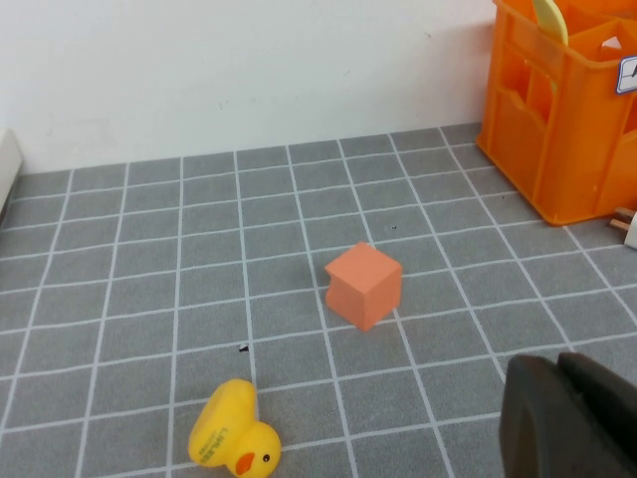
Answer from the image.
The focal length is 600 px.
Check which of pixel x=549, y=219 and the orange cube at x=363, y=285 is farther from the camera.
pixel x=549, y=219
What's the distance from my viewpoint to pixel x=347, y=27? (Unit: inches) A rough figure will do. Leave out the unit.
20
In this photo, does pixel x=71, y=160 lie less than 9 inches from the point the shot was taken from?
nope
